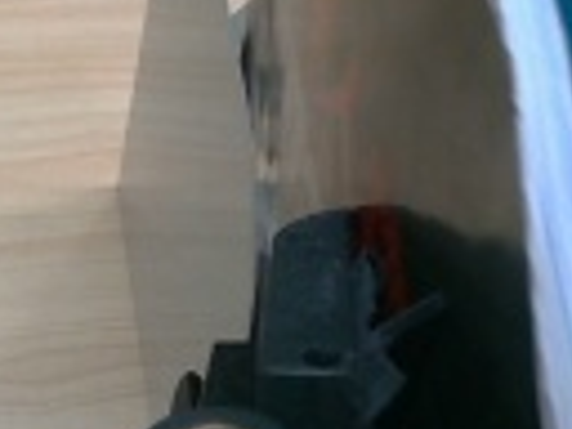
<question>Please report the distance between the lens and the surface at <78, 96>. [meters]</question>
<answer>~0.388 meters</answer>
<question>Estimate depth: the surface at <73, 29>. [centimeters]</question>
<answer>~40.5 centimeters</answer>
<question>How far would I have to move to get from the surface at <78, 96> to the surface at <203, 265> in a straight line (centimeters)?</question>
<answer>~15.6 centimeters</answer>
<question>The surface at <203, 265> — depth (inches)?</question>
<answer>~10.1 inches</answer>
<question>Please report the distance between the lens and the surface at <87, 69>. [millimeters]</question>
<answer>~396 millimeters</answer>
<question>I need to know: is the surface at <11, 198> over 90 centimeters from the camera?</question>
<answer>No</answer>
